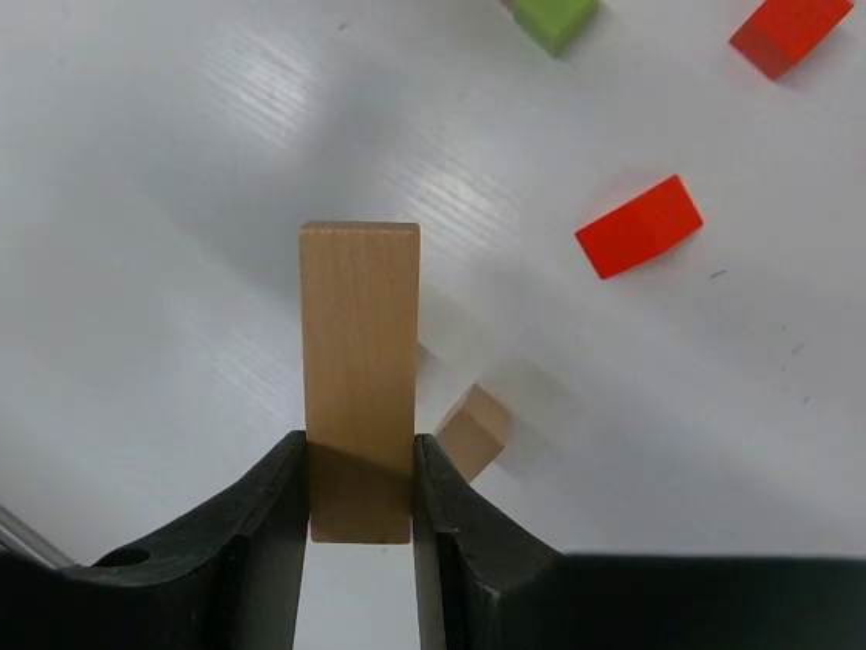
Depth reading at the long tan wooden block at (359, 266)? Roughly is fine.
12 cm
